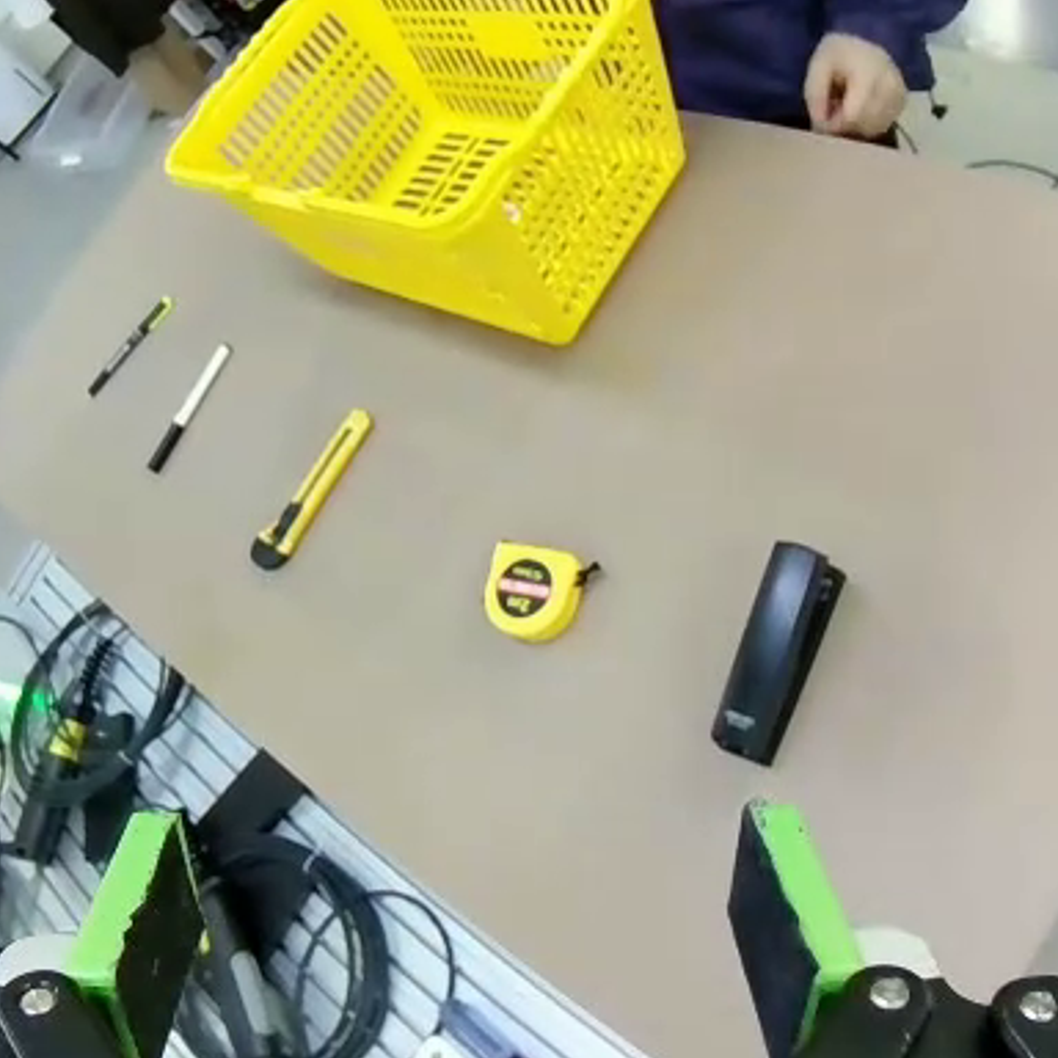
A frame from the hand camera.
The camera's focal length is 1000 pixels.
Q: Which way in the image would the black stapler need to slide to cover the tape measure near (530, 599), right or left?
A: Left.
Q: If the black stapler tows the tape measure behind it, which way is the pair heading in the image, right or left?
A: Right.
